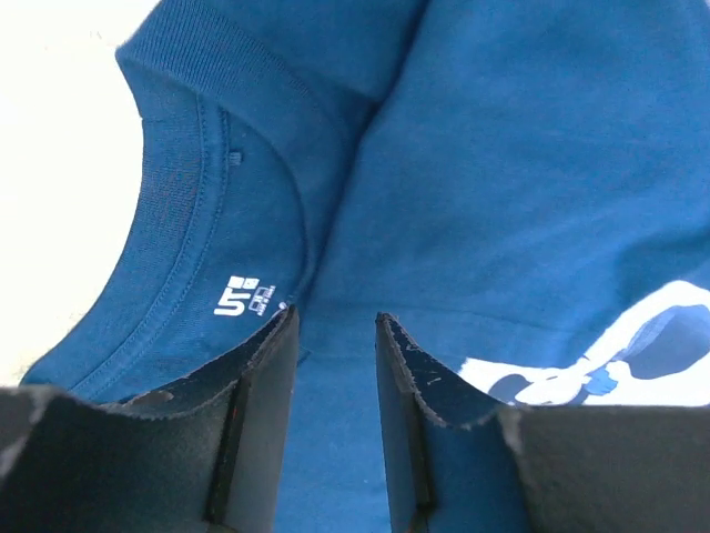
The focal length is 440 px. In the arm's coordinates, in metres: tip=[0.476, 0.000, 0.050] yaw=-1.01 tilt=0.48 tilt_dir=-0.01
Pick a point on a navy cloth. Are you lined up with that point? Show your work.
Navy cloth: at (477, 171)
Spot straight below the gripper: (318, 275)
Error right in the image ≈ 0.065 m
Error up in the image ≈ 0.040 m
Image right, in the arm's axes = (cos(yaw), sin(yaw)) = (cos(-1.01), sin(-1.01)) = (0.532, -0.847)
Image up, in the arm's axes = (-sin(yaw), cos(yaw)) = (0.847, 0.532)
Move = error right × image right + error up × image up = 0.065 × (0.532, -0.847) + 0.040 × (0.847, 0.532) = (0.068, -0.034) m
New position = tip + move = (0.476, 0.000) + (0.068, -0.034) = (0.544, -0.034) m
Length of the move = √(0.068² + (-0.034)²) = 0.076 m
Lined up (within 0.02 m)? 0.076 ≥ 0.02, so no
